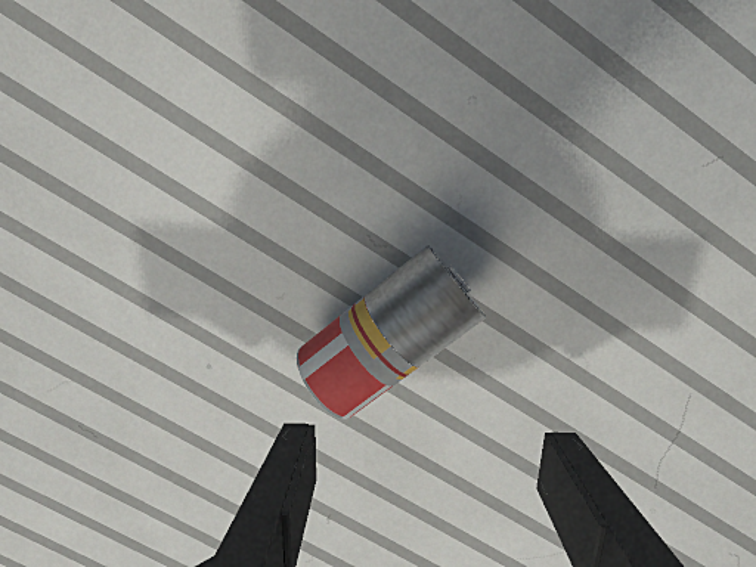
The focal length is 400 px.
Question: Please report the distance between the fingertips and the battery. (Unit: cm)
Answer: 3.1 cm, roughly.

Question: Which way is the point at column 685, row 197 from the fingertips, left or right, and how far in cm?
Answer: 7.8 cm right, more or less.

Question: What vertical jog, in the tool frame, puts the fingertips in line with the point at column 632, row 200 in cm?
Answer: 5.3 cm up in the tool frame.

